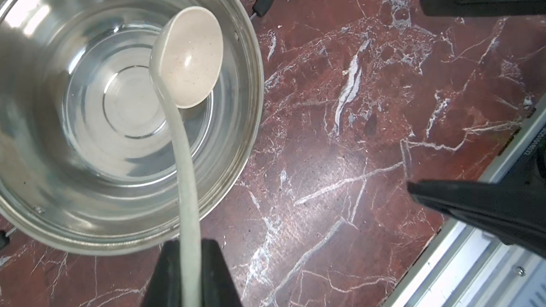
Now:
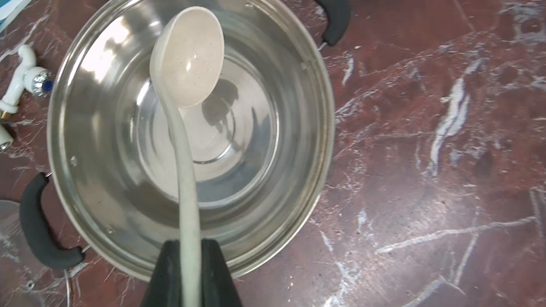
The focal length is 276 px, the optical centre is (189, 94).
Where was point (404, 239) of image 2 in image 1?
[315, 190]
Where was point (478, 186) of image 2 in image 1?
[367, 142]
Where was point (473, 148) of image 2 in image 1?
[364, 111]
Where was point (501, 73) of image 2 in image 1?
[383, 51]
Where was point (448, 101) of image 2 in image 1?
[347, 73]
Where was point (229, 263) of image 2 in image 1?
[170, 224]
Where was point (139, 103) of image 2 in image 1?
[70, 78]
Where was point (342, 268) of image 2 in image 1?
[267, 222]
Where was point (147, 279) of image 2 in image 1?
[84, 252]
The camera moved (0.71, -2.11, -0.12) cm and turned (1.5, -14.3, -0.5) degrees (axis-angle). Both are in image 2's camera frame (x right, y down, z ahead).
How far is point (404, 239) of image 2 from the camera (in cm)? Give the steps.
Same point in image 1: (315, 190)
Lens distortion: small, but non-square pixels can throw off triangulation
Depth: about 28.5 cm
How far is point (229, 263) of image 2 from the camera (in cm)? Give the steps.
Same point in image 1: (170, 224)
Lens distortion: small, but non-square pixels can throw off triangulation
Depth: about 22.3 cm
